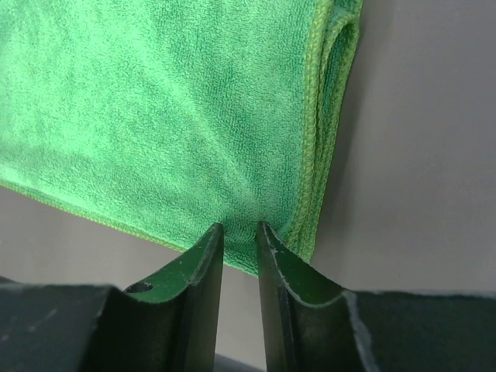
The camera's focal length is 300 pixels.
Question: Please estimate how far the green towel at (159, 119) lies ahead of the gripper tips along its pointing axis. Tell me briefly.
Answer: Roughly 4.6 cm ahead of the tips.

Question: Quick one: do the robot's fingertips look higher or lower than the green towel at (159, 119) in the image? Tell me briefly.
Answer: In the image, the robot's fingertips appear lower than the green towel at (159, 119).

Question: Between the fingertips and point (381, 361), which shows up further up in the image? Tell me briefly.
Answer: The fingertips are further up in the image.

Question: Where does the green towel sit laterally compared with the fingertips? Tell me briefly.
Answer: Roughly 4.1 cm left.

